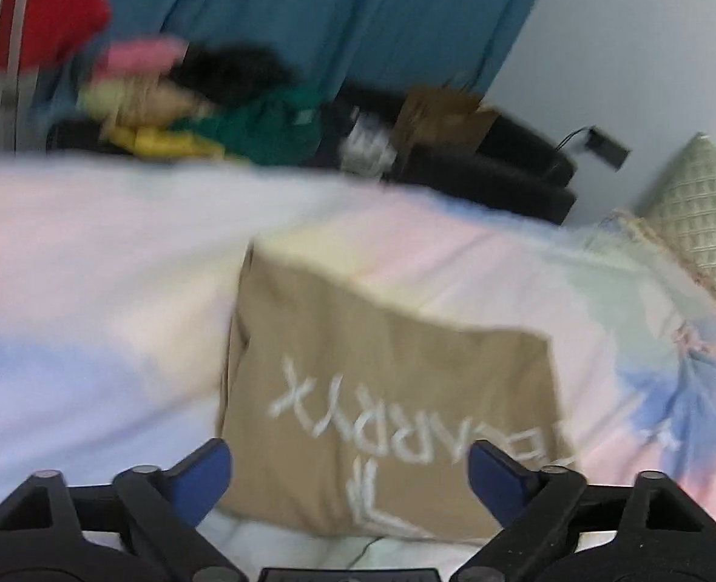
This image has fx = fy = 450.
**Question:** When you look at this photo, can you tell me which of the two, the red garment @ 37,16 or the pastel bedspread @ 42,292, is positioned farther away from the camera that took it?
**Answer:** The red garment.

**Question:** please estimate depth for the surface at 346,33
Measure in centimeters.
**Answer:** 143cm.

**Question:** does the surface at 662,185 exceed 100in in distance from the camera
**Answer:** No.

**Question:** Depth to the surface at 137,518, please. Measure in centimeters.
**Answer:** 7cm.

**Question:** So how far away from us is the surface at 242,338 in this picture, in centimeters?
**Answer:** 33cm.

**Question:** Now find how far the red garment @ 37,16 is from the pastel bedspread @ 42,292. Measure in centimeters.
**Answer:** 93cm.

